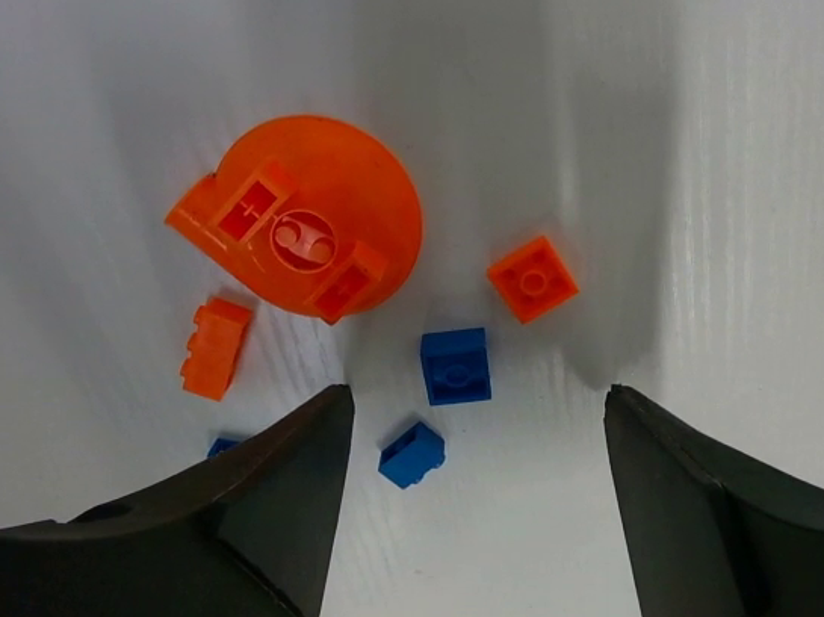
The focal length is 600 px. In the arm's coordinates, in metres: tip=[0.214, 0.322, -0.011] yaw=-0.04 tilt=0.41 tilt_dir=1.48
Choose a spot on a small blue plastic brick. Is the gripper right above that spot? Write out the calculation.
Small blue plastic brick: pixel (452, 354)
Spot straight below the gripper: (477, 399)
Error right in the picture ≈ -0.006 m
Error up in the picture ≈ 0.014 m
Picture right, in the arm's axes = (cos(yaw), sin(yaw)) = (cos(-0.04), sin(-0.04)) = (0.999, -0.040)
Picture up, in the arm's axes = (-sin(yaw), cos(yaw)) = (0.040, 0.999)
Move = error right * picture right + error up * picture up = -0.006 * (0.999, -0.040) + 0.014 * (0.040, 0.999) = (-0.005, 0.014) m
New position = tip + move = (0.214, 0.322) + (-0.005, 0.014) = (0.209, 0.336) m
Distance to move = sqrt((-0.005)^2 + 0.014^2) = 0.015 m
Lined up (within 0.02 m)? 0.015 < 0.02, so yes
